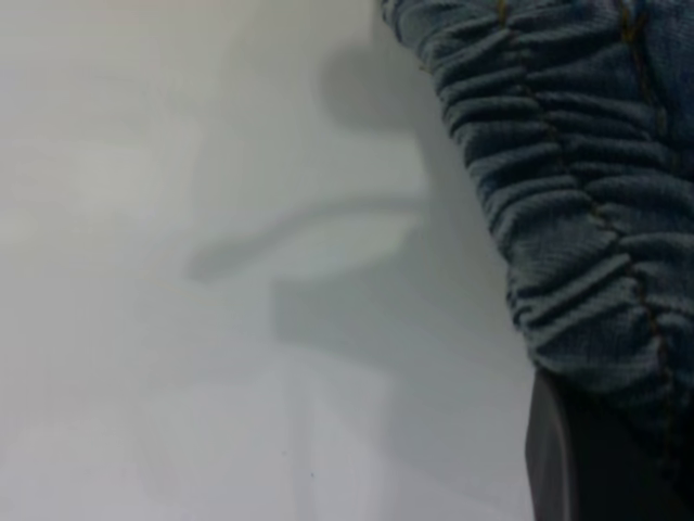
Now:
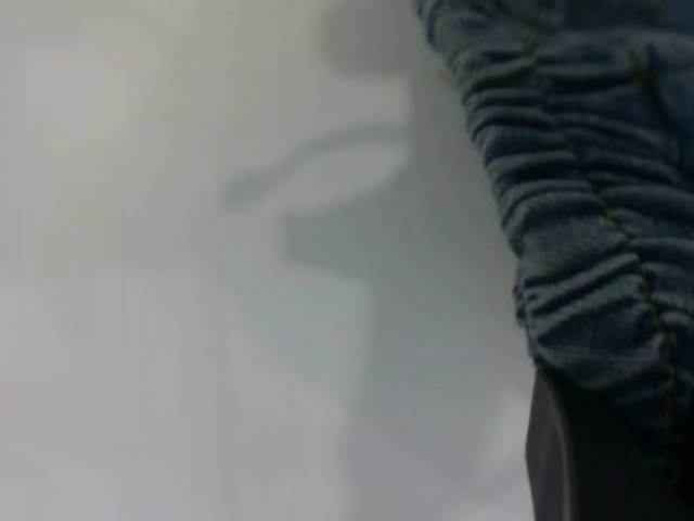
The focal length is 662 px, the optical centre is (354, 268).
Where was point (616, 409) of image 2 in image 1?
on the gripper
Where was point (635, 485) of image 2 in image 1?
on the gripper
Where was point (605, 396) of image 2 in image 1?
on the gripper
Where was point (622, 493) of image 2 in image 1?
on the gripper
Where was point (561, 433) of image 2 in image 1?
on the gripper
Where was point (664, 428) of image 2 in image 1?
on the gripper
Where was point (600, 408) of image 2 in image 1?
on the gripper
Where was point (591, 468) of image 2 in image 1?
on the gripper
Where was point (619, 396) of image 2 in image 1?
on the gripper
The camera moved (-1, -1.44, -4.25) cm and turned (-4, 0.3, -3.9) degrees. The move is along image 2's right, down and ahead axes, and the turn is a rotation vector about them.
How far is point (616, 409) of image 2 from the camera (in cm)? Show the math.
Match in image 1: it moves with the camera, so can't triangulate
Estimated depth ~ 11.2 cm
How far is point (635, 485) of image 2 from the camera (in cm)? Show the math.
Match in image 1: it moves with the camera, so can't triangulate
Estimated depth ~ 8.9 cm
